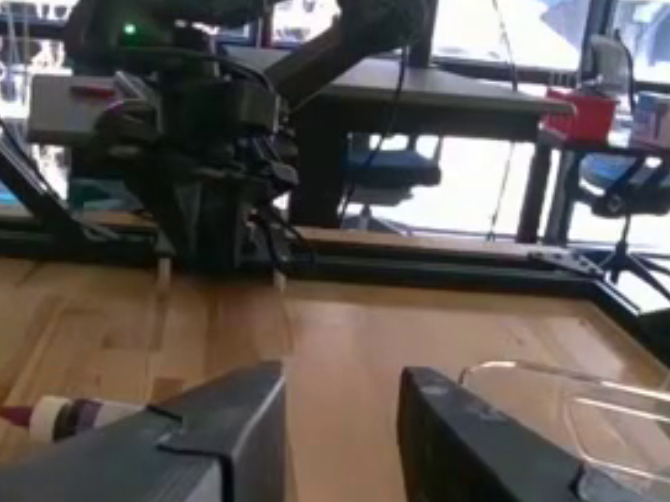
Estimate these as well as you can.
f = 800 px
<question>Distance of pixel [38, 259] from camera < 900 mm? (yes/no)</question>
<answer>yes</answer>
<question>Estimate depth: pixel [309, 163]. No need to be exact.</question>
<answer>1132 mm</answer>
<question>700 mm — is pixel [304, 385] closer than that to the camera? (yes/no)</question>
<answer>yes</answer>
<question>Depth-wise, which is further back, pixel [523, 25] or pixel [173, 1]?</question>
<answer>pixel [523, 25]</answer>
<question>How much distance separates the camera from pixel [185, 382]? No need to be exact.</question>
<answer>534 mm</answer>
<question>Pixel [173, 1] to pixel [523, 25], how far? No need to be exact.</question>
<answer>3120 mm</answer>
